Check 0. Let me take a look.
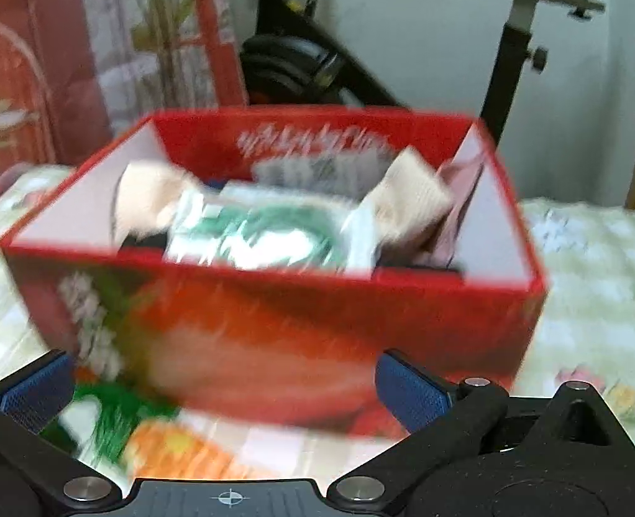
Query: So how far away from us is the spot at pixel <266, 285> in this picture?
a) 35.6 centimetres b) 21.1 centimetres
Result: b
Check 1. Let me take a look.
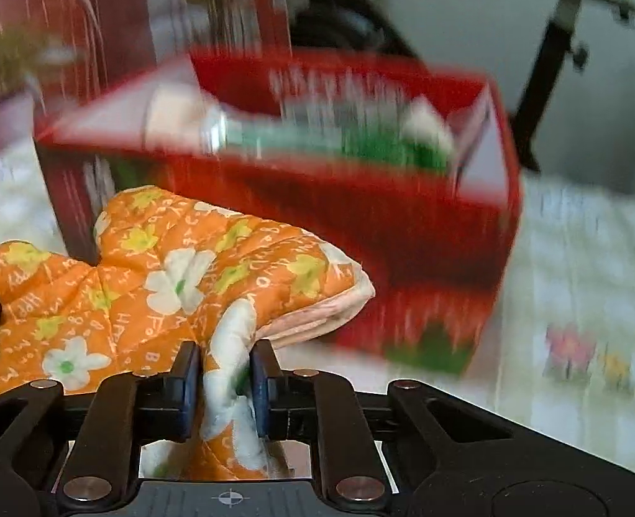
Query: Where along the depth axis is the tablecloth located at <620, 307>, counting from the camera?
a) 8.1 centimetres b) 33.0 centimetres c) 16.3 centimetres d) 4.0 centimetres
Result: b
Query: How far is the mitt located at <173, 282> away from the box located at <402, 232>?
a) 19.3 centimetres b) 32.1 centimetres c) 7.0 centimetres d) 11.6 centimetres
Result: d
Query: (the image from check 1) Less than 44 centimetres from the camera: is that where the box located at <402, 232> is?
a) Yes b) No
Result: a
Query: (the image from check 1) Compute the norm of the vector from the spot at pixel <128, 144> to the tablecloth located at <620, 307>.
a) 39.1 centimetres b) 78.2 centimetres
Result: a
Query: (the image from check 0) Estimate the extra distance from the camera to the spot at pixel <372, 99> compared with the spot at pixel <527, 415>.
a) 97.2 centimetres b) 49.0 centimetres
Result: a
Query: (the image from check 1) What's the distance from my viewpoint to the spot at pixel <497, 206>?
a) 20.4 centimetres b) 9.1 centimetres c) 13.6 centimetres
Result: a
